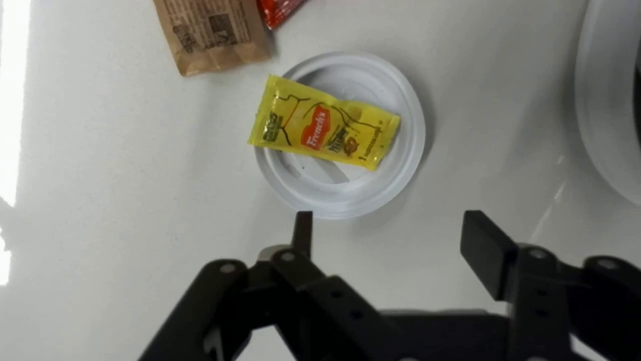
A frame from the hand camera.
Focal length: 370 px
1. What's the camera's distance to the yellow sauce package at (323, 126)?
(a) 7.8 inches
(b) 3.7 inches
a
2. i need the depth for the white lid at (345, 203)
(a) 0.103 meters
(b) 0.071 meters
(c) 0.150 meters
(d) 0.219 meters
d
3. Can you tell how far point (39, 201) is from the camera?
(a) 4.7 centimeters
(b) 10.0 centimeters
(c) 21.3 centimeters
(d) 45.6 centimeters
c
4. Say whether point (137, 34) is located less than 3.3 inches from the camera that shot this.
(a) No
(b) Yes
a
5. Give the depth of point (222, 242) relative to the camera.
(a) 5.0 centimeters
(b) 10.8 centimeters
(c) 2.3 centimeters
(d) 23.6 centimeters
d
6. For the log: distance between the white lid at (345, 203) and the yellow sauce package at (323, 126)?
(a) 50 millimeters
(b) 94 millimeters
a
